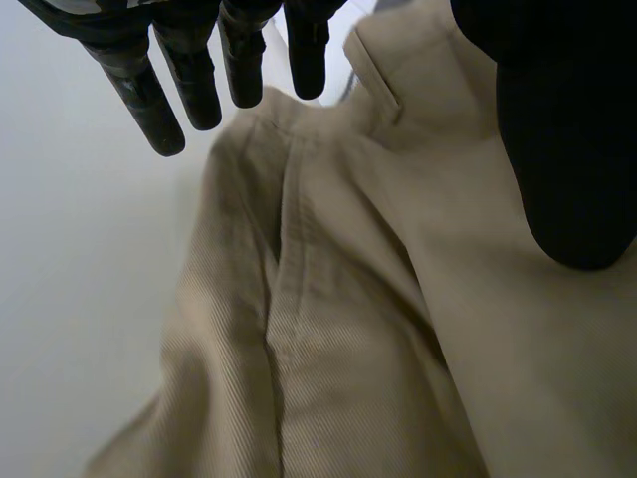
How far off is pixel x=102, y=410 from whoever took this picture?

244 millimeters

How far off is pixel x=34, y=268 from whoever took this picture?

279 millimeters

How far off is pixel x=76, y=379 from whoever took this picture?

251 millimeters

How far off is pixel x=50, y=421 from whoever took this picture?

239 millimeters

